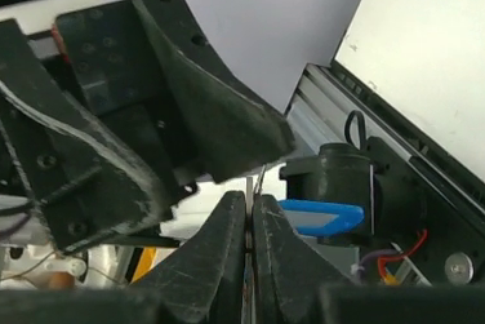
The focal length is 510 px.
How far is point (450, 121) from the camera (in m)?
0.496
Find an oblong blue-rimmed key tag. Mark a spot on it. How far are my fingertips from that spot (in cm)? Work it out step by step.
Where the fingertips would meet: pixel (249, 203), depth: about 14.9 cm
Oblong blue-rimmed key tag: pixel (315, 218), depth: about 41.0 cm
Ahead = object depth - fingertip depth = 41.0 - 14.9 = 26.1 cm
Right of the fingertips: about 4.8 cm
Down from the fingertips: about 4.6 cm
Total distance = sqrt(ahead^2 + right^2 + down^2) = sqrt(26.1^2 + 4.8^2 + 4.6^2) = 26.9 cm
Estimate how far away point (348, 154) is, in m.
0.440
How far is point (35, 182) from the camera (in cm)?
20.2
